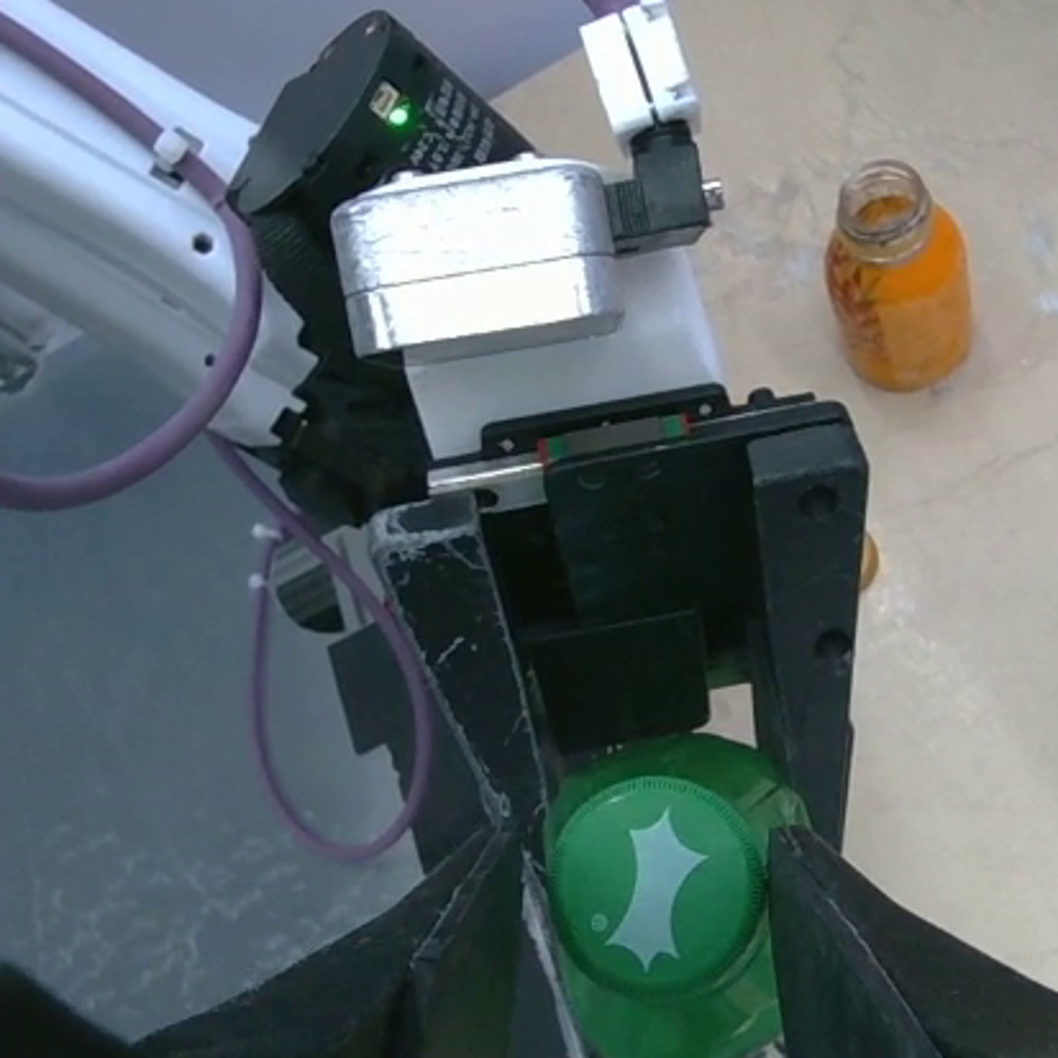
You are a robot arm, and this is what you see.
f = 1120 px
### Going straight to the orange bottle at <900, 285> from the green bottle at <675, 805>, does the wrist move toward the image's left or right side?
right

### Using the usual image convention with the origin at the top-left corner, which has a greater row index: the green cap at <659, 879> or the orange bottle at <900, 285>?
the green cap

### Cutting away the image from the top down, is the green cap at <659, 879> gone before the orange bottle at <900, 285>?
no

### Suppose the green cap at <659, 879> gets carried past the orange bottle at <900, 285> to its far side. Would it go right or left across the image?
right

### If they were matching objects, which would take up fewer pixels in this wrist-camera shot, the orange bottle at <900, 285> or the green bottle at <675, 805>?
the orange bottle

